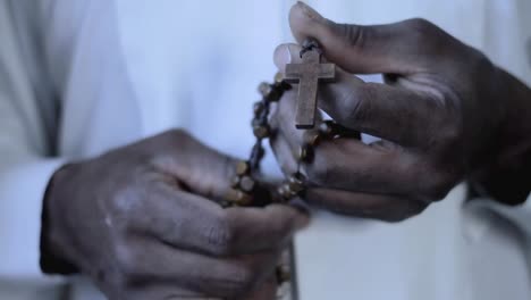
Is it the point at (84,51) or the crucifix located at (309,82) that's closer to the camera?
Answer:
The crucifix located at (309,82).
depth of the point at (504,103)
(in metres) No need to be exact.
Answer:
Approx. 0.55m.
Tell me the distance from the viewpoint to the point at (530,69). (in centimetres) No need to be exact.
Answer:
Approx. 63cm.
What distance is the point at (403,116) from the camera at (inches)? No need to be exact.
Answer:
Approx. 18in.
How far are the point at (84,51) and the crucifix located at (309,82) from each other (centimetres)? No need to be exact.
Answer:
Approx. 24cm.
